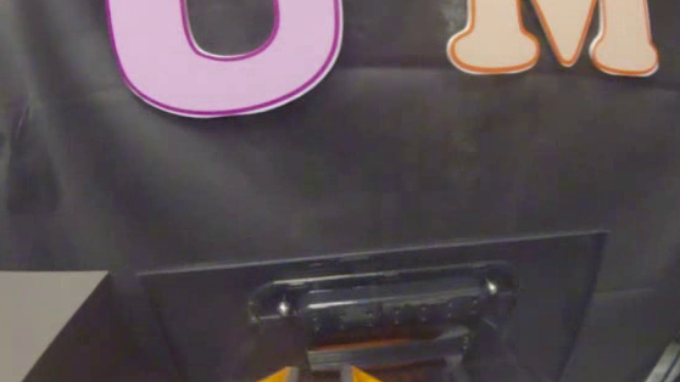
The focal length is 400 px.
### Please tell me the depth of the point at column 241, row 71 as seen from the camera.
39.3 centimetres

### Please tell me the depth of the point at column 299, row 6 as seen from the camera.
35.7 centimetres

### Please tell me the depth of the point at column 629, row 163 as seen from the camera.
43.5 centimetres

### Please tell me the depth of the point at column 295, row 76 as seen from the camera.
39.4 centimetres

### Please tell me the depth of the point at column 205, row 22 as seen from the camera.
36.9 centimetres

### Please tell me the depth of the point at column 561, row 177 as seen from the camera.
44.4 centimetres

